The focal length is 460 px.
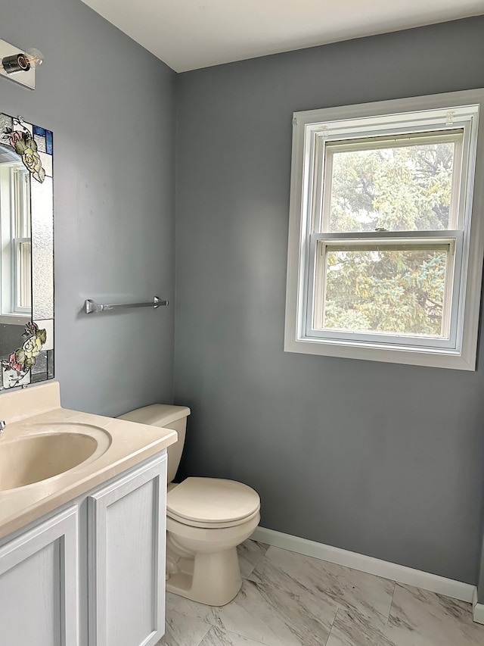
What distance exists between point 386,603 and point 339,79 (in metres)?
2.34

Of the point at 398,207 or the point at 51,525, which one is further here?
the point at 398,207

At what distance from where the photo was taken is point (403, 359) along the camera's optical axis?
208 cm

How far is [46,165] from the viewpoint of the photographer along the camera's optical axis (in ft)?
5.64

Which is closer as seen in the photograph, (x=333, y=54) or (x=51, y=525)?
(x=51, y=525)

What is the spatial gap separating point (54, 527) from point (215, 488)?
1.13m

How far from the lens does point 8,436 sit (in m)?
1.50

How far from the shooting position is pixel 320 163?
229 centimetres

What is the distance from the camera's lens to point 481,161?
1894 mm

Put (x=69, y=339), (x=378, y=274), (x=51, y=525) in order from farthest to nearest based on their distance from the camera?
(x=378, y=274) → (x=69, y=339) → (x=51, y=525)

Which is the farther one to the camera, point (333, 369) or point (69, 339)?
point (333, 369)

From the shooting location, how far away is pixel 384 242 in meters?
2.19

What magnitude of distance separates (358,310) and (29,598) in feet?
5.77

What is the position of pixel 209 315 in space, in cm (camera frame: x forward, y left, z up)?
(249, 18, 4)

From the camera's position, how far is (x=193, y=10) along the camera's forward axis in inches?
74.5

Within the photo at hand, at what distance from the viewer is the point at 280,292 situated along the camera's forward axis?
232 cm

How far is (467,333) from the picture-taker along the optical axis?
1.96m

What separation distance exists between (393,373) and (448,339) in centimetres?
29

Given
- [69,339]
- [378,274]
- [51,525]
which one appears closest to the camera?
[51,525]

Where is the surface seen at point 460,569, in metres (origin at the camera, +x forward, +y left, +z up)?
(2.05, -0.97, -1.10)

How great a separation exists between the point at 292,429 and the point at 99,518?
4.10 ft

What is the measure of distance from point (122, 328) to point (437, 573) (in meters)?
1.83

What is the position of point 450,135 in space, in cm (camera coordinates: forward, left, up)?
(207, -94, 84)
